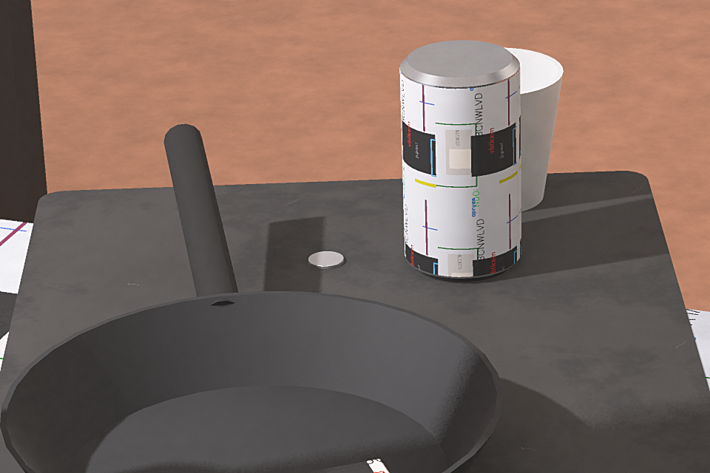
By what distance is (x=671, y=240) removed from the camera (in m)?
3.491

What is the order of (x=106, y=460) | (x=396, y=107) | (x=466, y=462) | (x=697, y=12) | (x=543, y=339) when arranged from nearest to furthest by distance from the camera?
(x=466, y=462)
(x=106, y=460)
(x=543, y=339)
(x=396, y=107)
(x=697, y=12)

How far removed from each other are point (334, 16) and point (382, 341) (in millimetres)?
2954

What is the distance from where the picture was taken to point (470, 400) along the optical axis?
1.321 metres

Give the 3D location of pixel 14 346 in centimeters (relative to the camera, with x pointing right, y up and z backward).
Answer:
(-18.3, -5.9, -145.6)

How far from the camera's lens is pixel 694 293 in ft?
10.982

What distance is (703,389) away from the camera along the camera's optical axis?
54.57 inches

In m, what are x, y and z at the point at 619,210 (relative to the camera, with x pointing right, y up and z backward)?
(0.155, 0.015, -1.595)

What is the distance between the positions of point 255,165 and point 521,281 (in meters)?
2.268

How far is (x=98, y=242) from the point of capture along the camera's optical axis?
1577 millimetres

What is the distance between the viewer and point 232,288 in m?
1.412

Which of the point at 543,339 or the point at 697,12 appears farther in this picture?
the point at 697,12

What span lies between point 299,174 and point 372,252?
85.88 inches

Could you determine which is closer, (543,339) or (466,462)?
(466,462)

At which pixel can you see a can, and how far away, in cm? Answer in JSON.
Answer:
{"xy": [461, 160], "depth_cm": 147.7}

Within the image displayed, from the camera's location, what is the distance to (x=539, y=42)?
13.681 ft

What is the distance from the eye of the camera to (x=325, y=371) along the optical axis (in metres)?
1.393

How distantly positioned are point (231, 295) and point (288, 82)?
2.661 m
